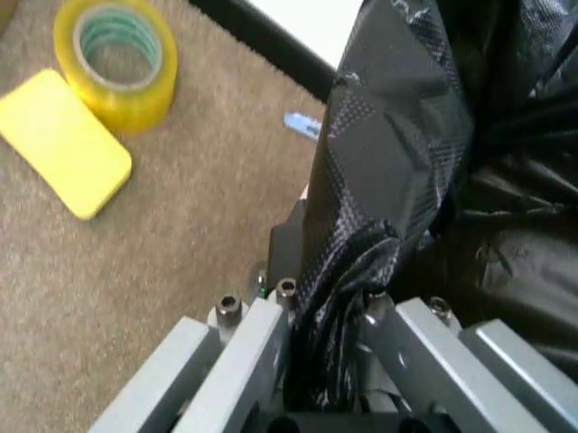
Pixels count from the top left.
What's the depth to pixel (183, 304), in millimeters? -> about 328 mm
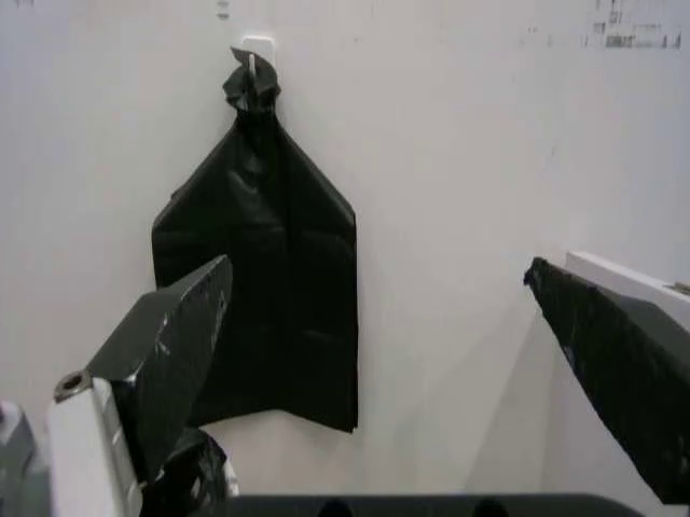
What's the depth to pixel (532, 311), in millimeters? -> about 622 mm
